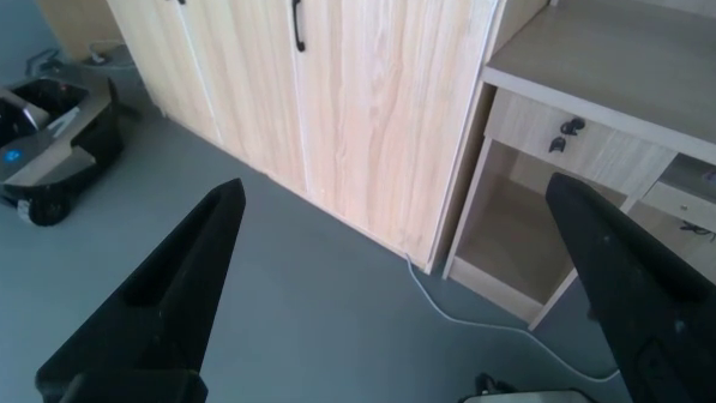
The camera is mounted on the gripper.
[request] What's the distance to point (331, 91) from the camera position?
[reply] about 857 mm
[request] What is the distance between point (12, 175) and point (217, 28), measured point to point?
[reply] about 646 mm
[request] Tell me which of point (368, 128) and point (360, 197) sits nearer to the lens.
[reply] point (368, 128)
